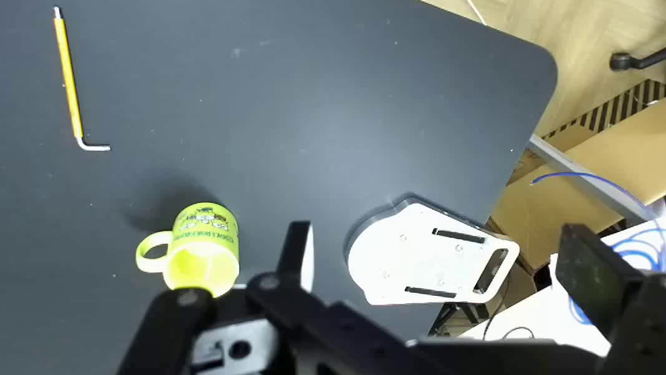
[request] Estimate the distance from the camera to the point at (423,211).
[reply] Roughly 67 cm
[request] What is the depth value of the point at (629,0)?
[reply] Roughly 143 cm
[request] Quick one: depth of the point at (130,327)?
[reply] Roughly 70 cm
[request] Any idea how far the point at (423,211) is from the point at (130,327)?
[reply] Roughly 47 cm
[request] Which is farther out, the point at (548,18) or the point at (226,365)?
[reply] The point at (548,18)
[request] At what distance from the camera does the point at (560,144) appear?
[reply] Roughly 155 cm
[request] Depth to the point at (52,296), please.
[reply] Roughly 64 cm
